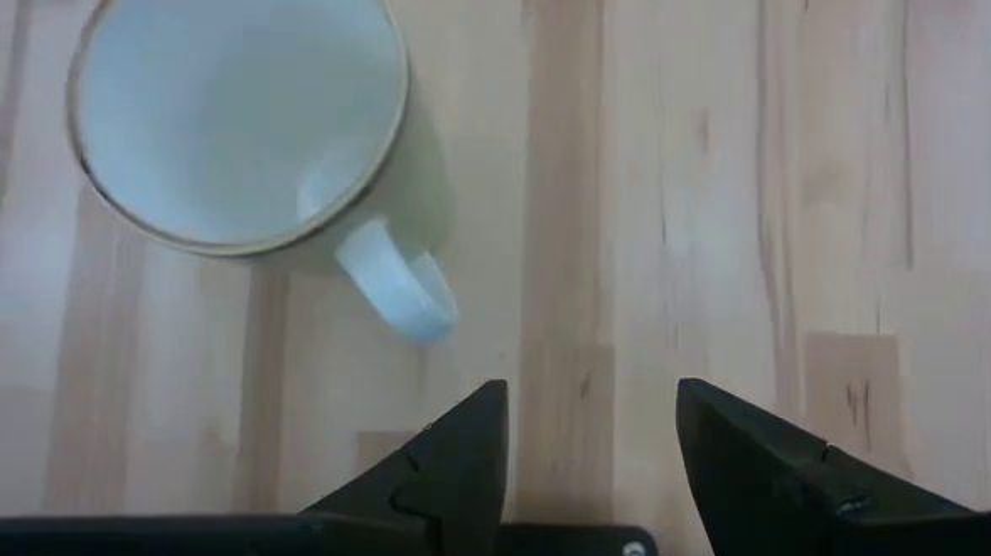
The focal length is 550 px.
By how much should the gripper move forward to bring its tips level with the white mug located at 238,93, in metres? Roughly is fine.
About 0.10 metres, forward only.
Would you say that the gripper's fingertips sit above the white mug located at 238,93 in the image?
No.
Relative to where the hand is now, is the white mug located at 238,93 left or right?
Left.
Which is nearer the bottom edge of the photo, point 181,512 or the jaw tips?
Point 181,512 is closer to the bottom edge than the jaw tips.
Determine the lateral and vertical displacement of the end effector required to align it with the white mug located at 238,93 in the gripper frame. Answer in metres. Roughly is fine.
Go 0.11 metres left and 0.06 metres up.
